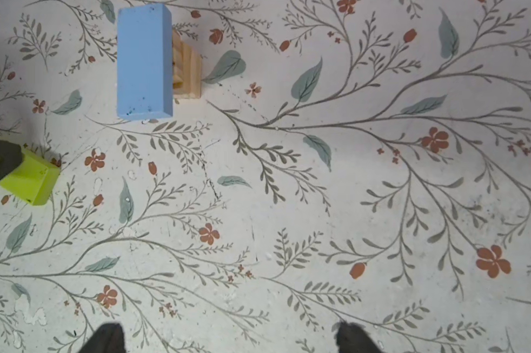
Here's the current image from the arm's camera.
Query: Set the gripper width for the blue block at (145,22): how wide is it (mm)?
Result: 31 mm
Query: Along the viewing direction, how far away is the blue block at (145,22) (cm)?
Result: 20.7 cm
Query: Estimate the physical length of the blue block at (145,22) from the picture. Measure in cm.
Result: 6.2 cm
